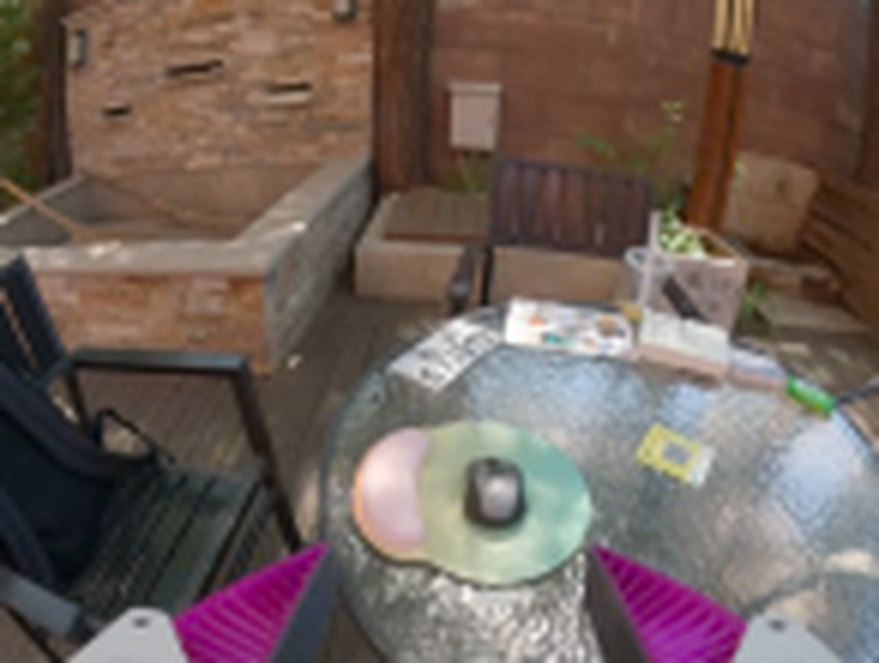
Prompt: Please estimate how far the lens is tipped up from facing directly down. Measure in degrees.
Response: 60 deg

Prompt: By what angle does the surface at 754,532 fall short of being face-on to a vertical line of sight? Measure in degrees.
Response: 0 deg

